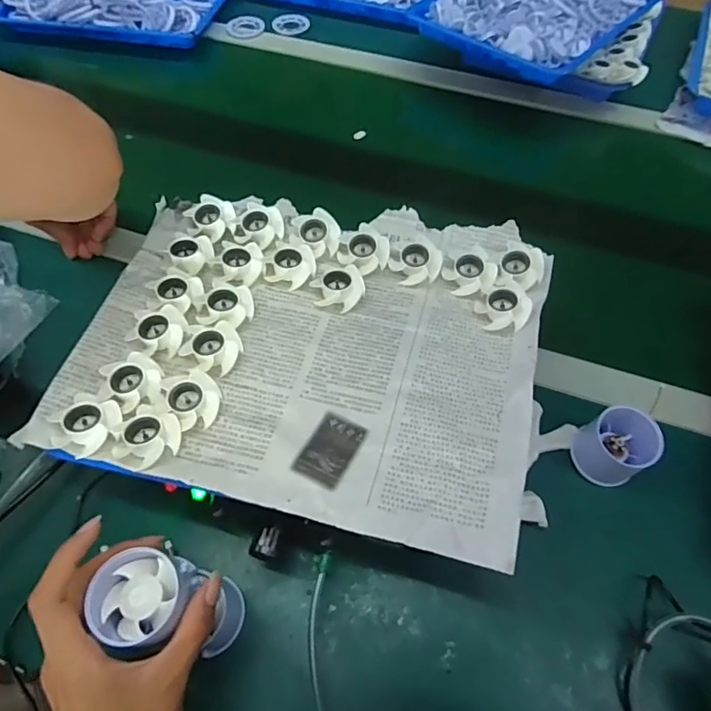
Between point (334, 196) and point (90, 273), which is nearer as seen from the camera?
point (90, 273)

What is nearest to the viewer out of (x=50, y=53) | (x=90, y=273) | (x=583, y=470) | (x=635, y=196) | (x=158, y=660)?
(x=158, y=660)

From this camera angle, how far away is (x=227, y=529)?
41.8cm

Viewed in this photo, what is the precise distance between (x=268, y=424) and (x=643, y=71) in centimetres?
67.5

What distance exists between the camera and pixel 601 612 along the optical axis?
1.216ft

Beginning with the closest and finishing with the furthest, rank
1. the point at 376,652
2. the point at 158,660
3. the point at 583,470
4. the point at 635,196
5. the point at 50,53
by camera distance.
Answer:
the point at 158,660 < the point at 376,652 < the point at 583,470 < the point at 635,196 < the point at 50,53

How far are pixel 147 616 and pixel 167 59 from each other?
0.85 metres

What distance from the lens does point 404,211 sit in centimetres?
45.3

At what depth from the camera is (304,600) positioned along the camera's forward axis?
0.39m

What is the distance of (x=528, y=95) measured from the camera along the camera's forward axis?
2.416ft

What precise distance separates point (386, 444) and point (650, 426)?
0.22 meters

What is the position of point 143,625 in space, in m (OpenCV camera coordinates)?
(-0.123, 0.158, 0.303)

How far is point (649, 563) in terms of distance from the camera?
1.300ft

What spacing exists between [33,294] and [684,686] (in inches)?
25.48

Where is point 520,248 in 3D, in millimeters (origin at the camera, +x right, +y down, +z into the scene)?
(136, -88, 415)

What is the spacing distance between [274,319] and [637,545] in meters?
0.35

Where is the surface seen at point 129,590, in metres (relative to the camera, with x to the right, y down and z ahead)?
(-0.133, 0.140, 0.308)

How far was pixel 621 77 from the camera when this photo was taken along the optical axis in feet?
2.17

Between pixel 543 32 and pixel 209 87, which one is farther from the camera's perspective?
pixel 209 87

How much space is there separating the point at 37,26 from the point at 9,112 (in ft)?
2.41

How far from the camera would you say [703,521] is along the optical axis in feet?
1.36

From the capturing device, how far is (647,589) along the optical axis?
1.216 feet

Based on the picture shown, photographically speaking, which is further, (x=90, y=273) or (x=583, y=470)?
(x=90, y=273)
